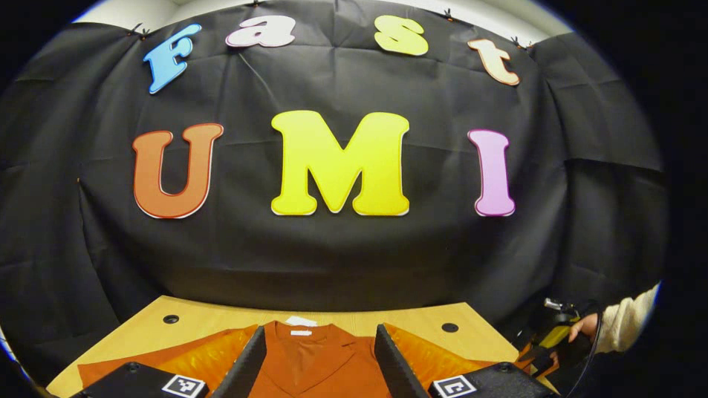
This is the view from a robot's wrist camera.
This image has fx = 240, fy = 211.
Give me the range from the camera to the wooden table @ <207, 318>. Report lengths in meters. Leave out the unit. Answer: 0.507
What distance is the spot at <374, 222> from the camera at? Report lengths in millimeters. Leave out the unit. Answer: 568
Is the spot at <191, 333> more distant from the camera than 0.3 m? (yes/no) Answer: yes
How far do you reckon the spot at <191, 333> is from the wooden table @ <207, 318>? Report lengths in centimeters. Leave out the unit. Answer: 8.7
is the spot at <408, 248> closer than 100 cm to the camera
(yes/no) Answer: yes
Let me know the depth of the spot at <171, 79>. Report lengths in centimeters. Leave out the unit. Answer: 47.9
